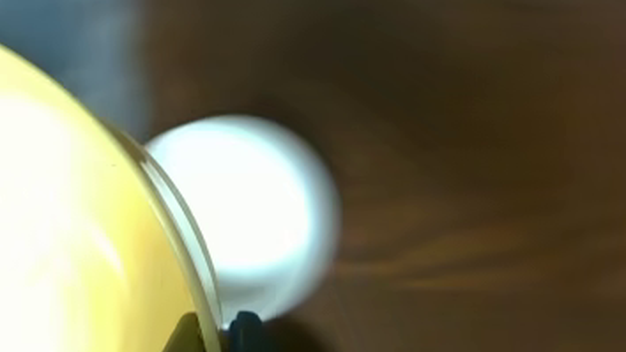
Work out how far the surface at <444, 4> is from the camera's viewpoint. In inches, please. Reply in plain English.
The surface at <444, 4> sits 16.4 in from the camera.
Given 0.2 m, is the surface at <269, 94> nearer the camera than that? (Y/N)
N
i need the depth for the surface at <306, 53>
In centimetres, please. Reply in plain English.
Measured from the camera, the surface at <306, 53> is 40.2 cm away.
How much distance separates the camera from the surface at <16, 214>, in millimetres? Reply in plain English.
The surface at <16, 214> lies at roughly 133 mm from the camera.
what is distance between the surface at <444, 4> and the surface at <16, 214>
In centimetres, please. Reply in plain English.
A string stretched from the surface at <444, 4> to the surface at <16, 214> would measure 35.3 cm.
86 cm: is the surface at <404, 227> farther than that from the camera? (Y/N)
N
